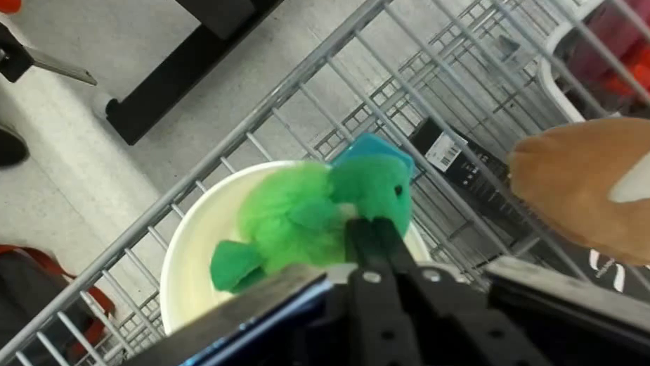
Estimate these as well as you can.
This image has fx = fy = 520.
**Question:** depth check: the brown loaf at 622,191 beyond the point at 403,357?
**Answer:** Yes

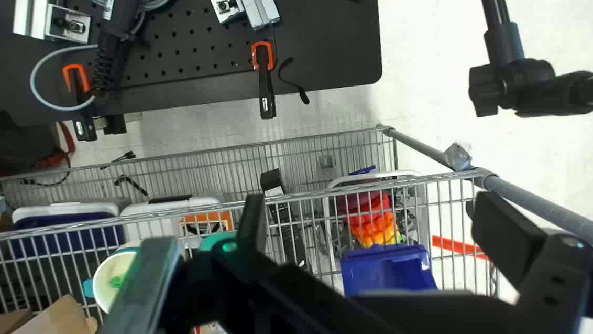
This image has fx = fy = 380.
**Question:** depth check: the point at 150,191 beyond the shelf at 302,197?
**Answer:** Yes

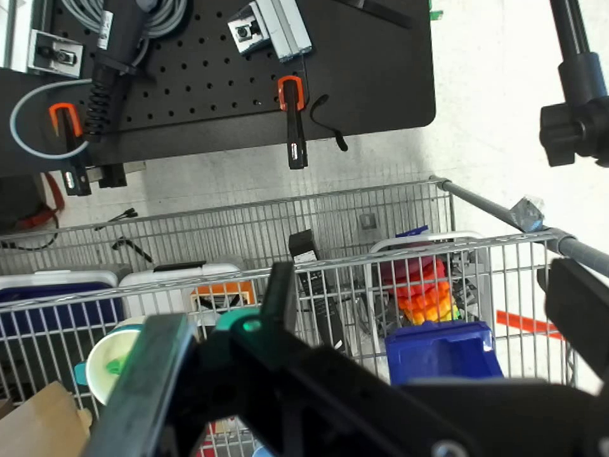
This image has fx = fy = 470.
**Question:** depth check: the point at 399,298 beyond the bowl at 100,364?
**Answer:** Yes

